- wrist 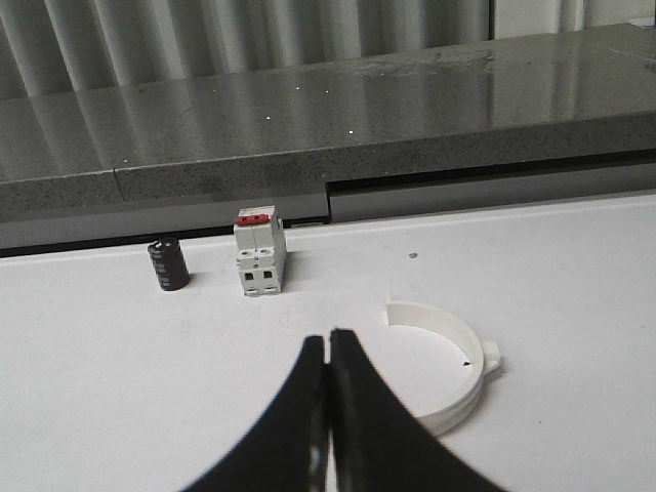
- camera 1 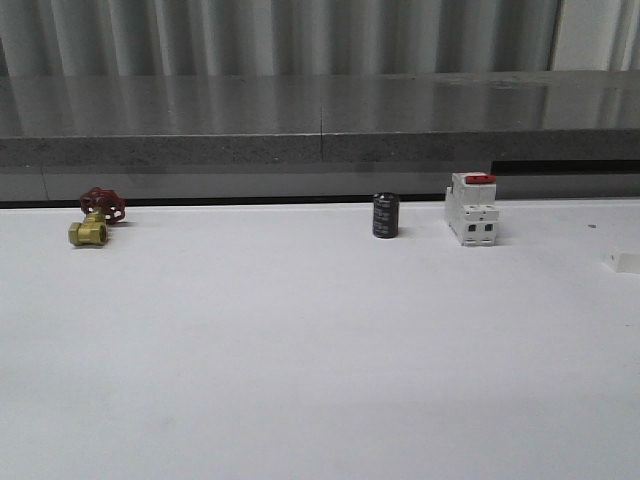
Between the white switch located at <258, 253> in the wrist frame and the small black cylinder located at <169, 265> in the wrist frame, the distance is 9.6 cm.
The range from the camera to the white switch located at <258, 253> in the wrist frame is 46.6 cm.
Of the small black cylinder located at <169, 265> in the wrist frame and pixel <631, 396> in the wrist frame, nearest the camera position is pixel <631, 396> in the wrist frame.
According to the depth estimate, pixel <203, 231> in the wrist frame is 60.0 cm from the camera.
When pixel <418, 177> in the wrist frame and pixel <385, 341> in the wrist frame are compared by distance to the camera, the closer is pixel <385, 341> in the wrist frame.
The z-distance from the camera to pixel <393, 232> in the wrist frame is 56.2 cm.
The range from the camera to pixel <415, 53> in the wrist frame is 101.1 cm.
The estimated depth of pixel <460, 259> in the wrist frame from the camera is 49.6 cm.
